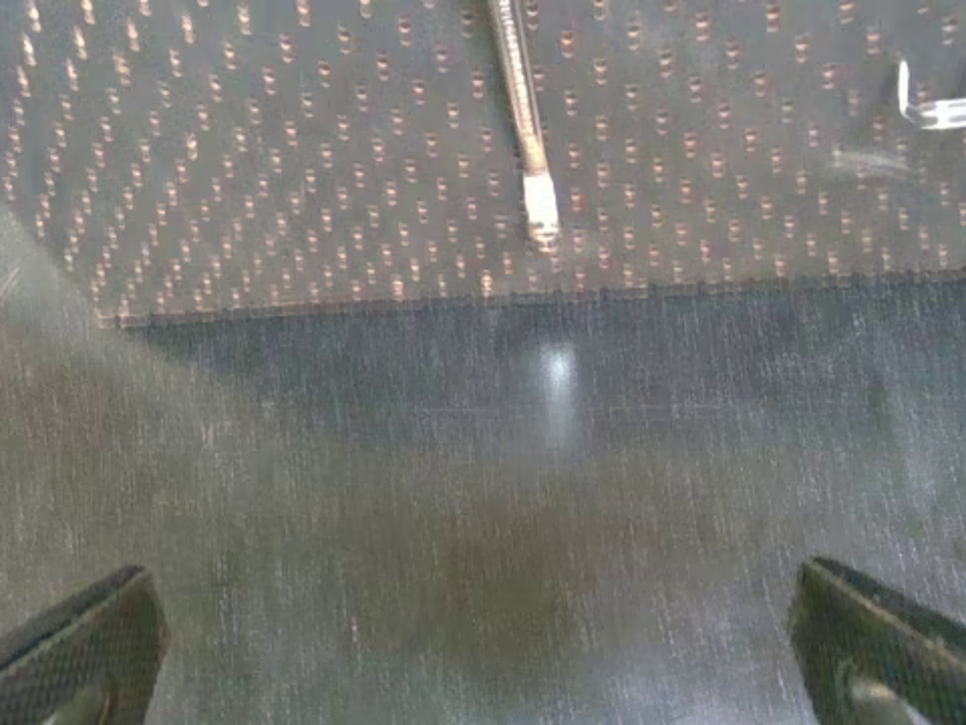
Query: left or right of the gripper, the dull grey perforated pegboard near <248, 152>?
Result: Left, no doubt.
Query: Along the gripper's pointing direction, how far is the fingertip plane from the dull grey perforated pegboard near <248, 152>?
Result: Around 24.8 centimetres forward.
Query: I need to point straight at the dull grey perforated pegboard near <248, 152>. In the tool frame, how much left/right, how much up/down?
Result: You'd move 11.9 centimetres left and 2.6 centimetres up.
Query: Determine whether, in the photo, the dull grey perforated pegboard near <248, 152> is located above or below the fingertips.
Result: In the photo, the dull grey perforated pegboard near <248, 152> is above the fingertips.
